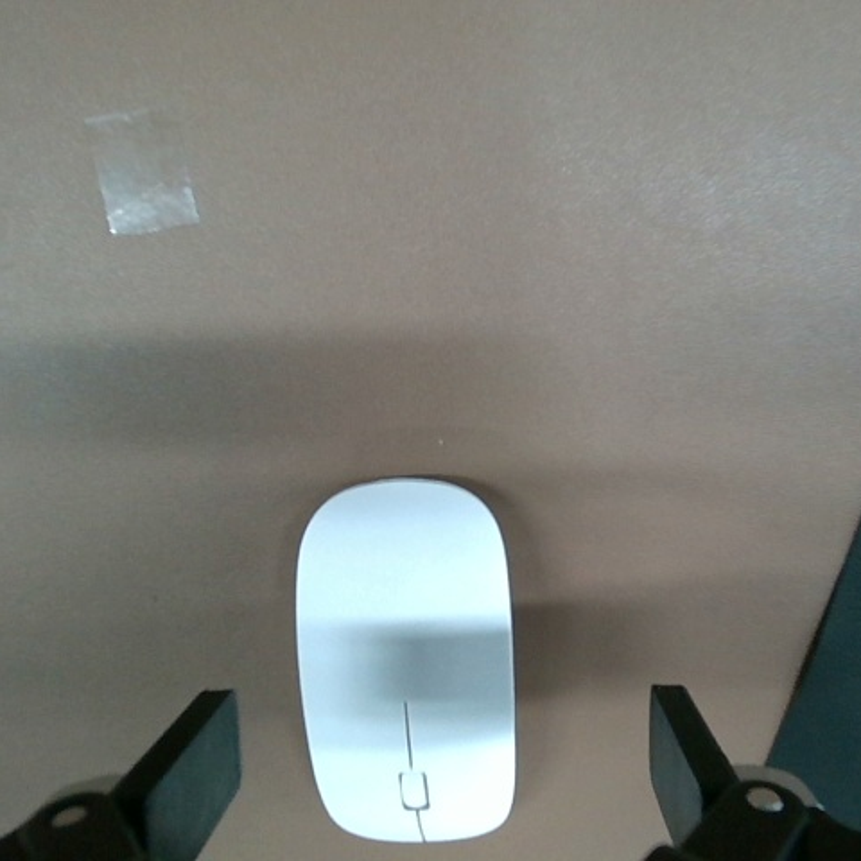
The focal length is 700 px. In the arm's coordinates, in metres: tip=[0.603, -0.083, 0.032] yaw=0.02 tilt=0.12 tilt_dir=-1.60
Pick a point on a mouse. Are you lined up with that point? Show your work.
Mouse: at (404, 619)
Where the gripper would land: (453, 654)
Gap right in the image ≈ -0.013 m
Gap up in the image ≈ 0.010 m
Image right, in the arm's axes = (cos(yaw), sin(yaw)) = (cos(0.02), sin(0.02)) = (1.000, 0.020)
Image up, in the arm's axes = (-sin(yaw), cos(yaw)) = (-0.020, 1.000)
Move = gap right · image right + gap up · image up = -0.013 · (1.000, 0.020) + 0.010 · (-0.020, 1.000) = (-0.013, 0.010) m
Target = tip + move = (0.603, -0.083) + (-0.013, 0.010) = (0.590, -0.073) m
Distance to move = √((-0.013)² + 0.010²) = 0.016 m
Lined up (within 0.02 m)? 0.016 < 0.02, so yes
